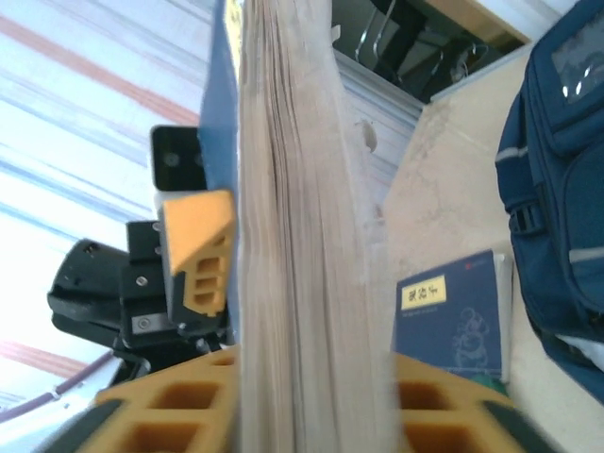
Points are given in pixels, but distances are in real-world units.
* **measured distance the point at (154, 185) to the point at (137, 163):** 20 inches.
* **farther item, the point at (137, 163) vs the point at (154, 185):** The point at (137, 163).
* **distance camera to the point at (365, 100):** 31 inches.
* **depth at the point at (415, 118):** 32 inches.
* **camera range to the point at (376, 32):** 102 inches.
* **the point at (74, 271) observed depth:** 10 inches.
